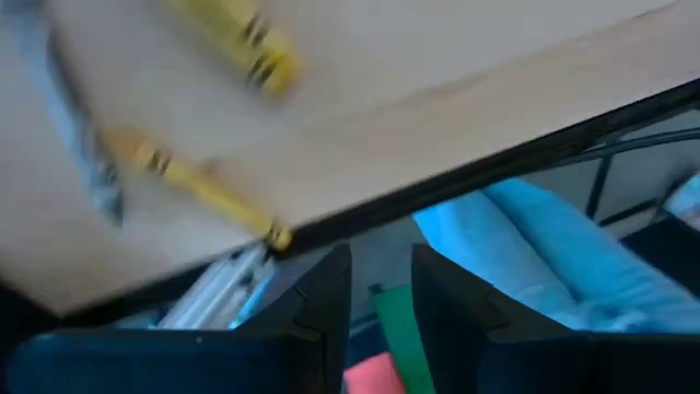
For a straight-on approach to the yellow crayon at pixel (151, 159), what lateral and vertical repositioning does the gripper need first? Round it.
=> 9 cm to the left and 2 cm up, roughly.
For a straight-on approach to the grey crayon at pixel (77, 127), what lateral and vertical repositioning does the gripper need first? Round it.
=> 11 cm to the left and 4 cm up, roughly.
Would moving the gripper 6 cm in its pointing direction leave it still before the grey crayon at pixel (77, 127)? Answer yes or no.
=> no
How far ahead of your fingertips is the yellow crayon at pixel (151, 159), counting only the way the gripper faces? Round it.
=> Approximately 4 cm.
